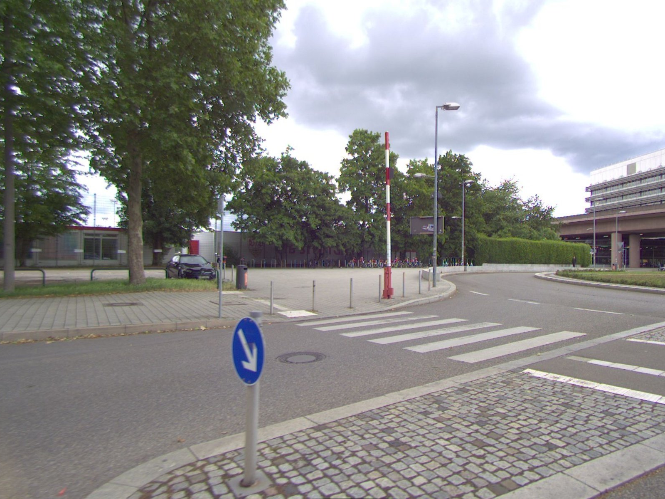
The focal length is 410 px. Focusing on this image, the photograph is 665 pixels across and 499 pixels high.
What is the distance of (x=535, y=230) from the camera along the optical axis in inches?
2629

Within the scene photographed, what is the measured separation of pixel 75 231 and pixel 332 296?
1238 inches

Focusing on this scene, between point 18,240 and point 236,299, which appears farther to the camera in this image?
point 18,240

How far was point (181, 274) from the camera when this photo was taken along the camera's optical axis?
19869 millimetres

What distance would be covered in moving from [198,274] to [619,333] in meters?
17.7

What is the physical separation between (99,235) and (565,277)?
122 ft

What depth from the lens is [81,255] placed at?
37.0 meters

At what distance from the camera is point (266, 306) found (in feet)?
39.4

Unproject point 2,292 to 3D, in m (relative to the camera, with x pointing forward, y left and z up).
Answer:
(13.91, 10.66, -1.35)

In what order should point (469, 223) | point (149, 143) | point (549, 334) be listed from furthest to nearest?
point (469, 223), point (149, 143), point (549, 334)

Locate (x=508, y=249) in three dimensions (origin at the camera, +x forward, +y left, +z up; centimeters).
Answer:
(5773, -2544, 0)

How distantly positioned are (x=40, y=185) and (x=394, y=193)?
3287cm

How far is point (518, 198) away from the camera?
220 ft

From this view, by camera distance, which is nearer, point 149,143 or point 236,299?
point 236,299

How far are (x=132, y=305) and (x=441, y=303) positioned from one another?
9.13 meters

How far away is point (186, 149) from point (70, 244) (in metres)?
28.5

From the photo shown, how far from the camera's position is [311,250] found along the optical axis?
47.2 metres

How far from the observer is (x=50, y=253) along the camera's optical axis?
3588 centimetres

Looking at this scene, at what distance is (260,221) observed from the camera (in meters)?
40.4

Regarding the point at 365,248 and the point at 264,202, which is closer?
the point at 264,202

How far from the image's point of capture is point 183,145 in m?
14.3

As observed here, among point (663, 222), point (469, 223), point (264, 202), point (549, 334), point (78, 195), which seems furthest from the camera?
point (663, 222)

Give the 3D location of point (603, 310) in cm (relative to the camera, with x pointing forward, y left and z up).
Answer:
(1134, -782, -167)
